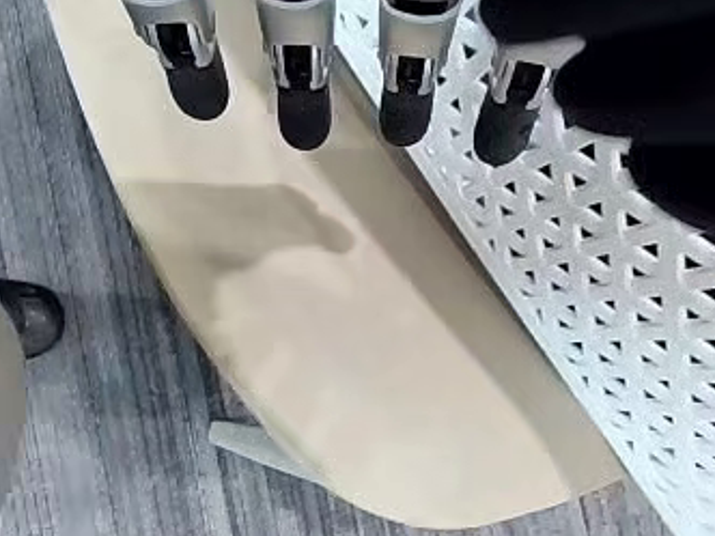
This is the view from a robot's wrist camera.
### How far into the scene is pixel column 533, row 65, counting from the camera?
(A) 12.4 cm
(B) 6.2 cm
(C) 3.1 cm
(A) 12.4 cm

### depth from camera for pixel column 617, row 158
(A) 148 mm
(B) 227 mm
(A) 148 mm

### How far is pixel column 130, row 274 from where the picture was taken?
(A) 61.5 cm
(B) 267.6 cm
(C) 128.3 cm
(A) 61.5 cm

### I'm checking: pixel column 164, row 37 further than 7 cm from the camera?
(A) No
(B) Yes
(B) Yes

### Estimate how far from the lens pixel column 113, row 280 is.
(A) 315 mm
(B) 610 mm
(B) 610 mm

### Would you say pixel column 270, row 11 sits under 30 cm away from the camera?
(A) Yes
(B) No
(A) Yes

